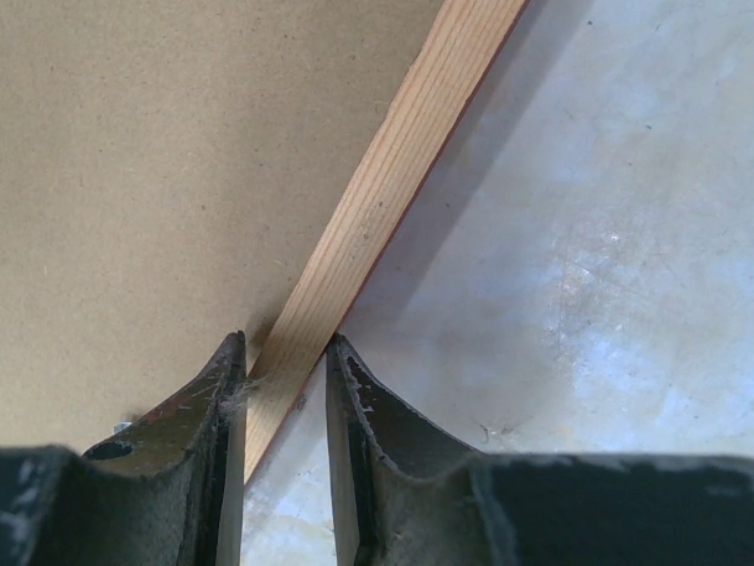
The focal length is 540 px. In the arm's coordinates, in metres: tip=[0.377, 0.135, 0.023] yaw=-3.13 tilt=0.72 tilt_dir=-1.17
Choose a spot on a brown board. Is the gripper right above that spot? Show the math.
Brown board: pixel (74, 139)
Going straight down, the gripper lands at: (292, 346)
Error right in the picture ≈ -0.067 m
Error up in the picture ≈ 0.056 m
Picture right, in the arm's axes = (cos(yaw), sin(yaw)) = (cos(-3.13), sin(-3.13)) = (-1.000, -0.012)
Picture up, in the arm's axes = (-sin(yaw), cos(yaw)) = (0.012, -1.000)
Move = error right · picture right + error up · picture up = -0.067 · (-1.000, -0.012) + 0.056 · (0.012, -1.000) = (0.068, -0.055) m
Target = tip + move = (0.377, 0.135) + (0.068, -0.055) = (0.445, 0.080) m
Distance to move = √(0.068² + (-0.055)²) = 0.087 m
Lined up (within 0.02 m)? 0.087 ≥ 0.02, so no
